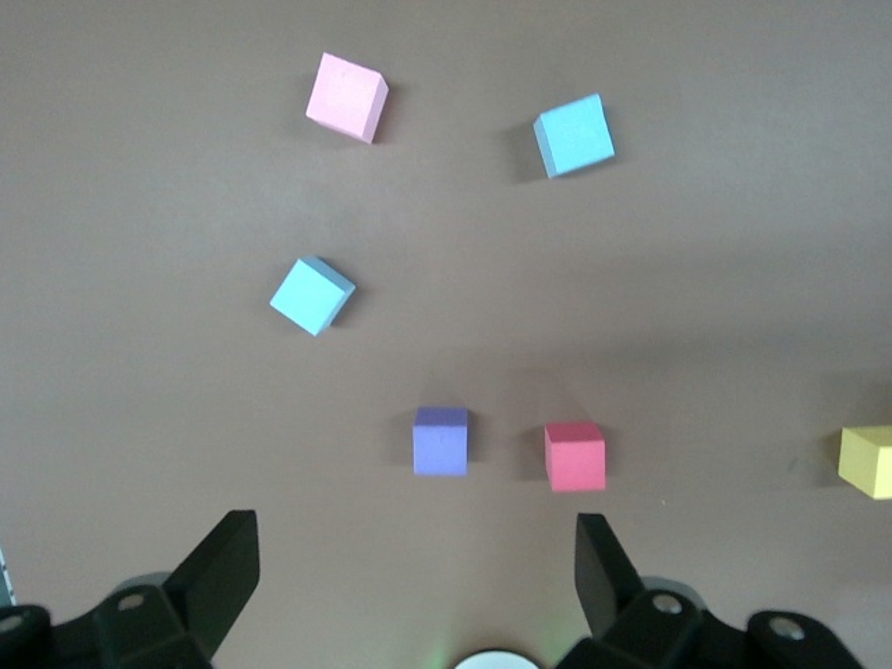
est. distance the pink block at pixel (349, 96) to the light blue block at pixel (311, 296) - 8.1 inches.
the light blue block at pixel (311, 296) width (real) - 2.5 inches.
measured depth of the light blue block at pixel (311, 296) - 22.7 inches.
the pink block at pixel (349, 96) width (real) - 2.7 inches.
